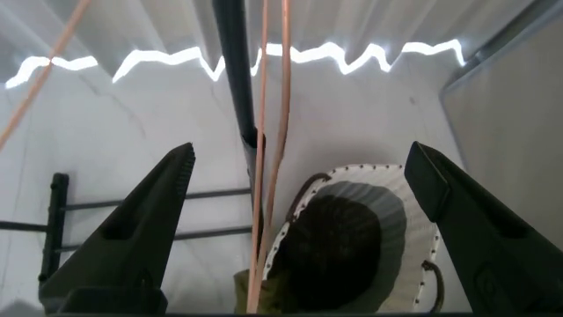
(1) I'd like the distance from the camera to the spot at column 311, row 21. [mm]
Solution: 1056 mm
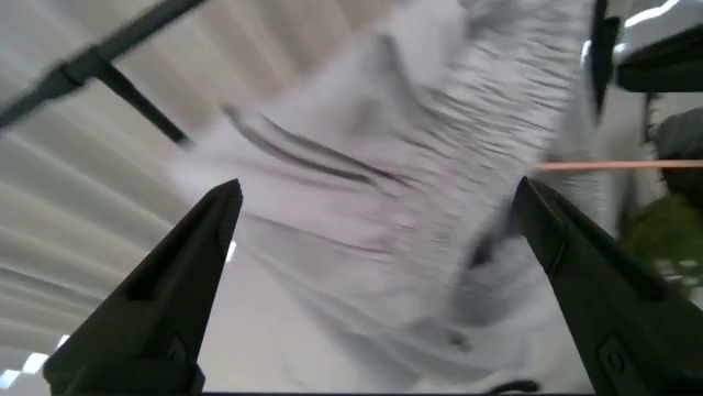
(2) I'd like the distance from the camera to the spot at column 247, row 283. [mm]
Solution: 1575 mm
